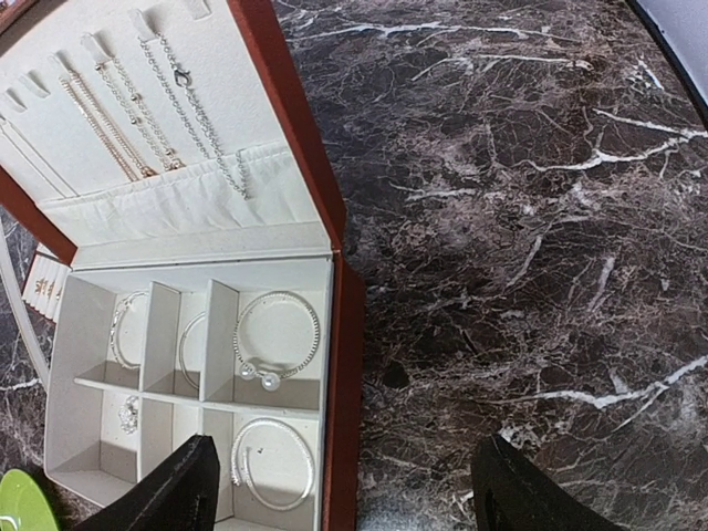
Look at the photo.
(1) If a horizontal line swept down the image from its top edge, which would it touch first, the lid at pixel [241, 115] or the mixed jewelry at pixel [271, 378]?
A) the lid B) the mixed jewelry
Solution: A) the lid
(2) Would an on-camera flash light the lid more strongly than the mixed jewelry?
A) no B) yes
Solution: B) yes
(3) If an ultrasonic sensor beside the lens pinged both, which echo would return last: the mixed jewelry or the lid?
A) the mixed jewelry B) the lid
Solution: A) the mixed jewelry
(4) Pulling a blind down over this picture from the top, which disappears first: the lid or the mixed jewelry?
A) the lid B) the mixed jewelry
Solution: A) the lid
